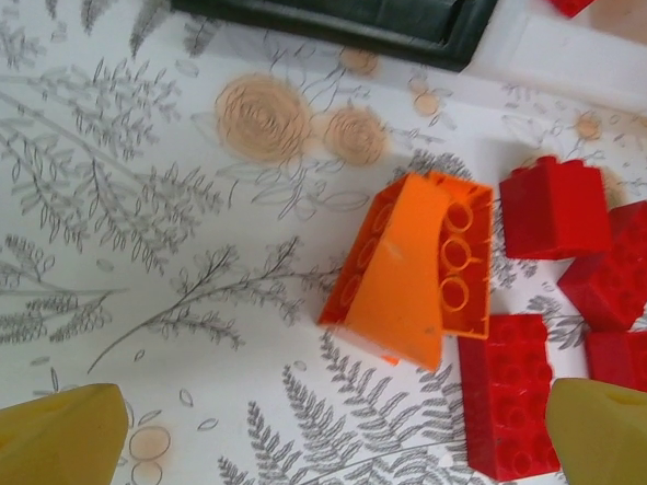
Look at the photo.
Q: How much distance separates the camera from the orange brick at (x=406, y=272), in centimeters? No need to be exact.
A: The camera is 15cm from the orange brick at (x=406, y=272).
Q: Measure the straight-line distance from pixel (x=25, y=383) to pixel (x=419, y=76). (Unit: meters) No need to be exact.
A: Around 0.20m.
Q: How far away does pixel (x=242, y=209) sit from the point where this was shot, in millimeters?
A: About 169mm.
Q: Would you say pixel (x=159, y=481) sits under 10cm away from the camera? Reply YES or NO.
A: NO
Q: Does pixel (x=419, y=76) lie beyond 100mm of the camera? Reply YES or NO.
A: YES
